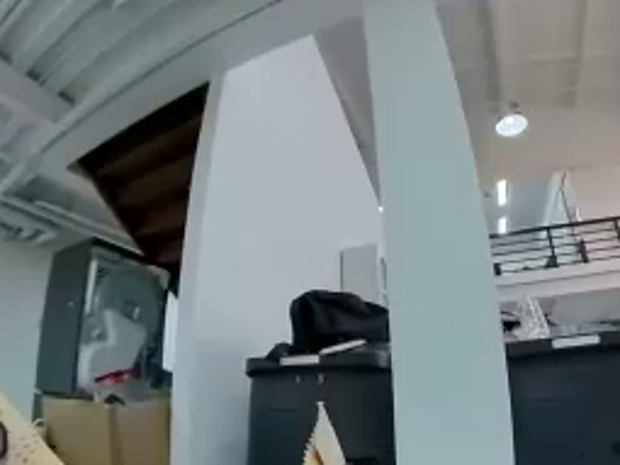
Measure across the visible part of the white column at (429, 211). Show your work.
Actual size ≈ 19.9 cm
Edges: (384, 216), (483, 207)
Size in the image = √((483 - 384)² + (216 - 207)²) = 99 px
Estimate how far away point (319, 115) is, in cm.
256.1
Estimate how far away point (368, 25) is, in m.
0.93
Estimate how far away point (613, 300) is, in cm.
534.4
